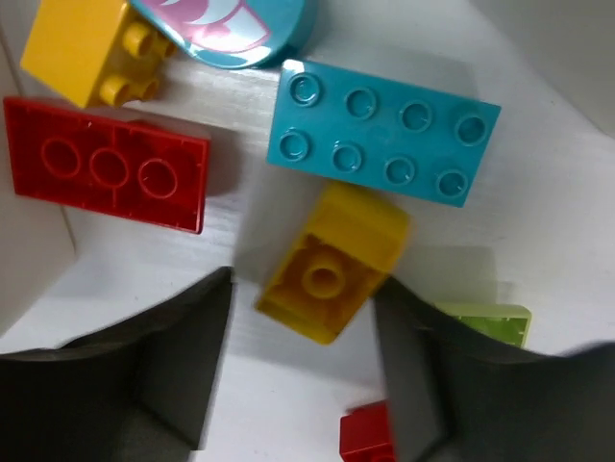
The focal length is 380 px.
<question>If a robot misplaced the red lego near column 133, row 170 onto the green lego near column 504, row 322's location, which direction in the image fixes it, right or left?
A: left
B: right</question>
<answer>A: left</answer>
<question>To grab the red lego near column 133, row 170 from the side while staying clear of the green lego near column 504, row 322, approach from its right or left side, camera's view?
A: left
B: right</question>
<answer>A: left</answer>
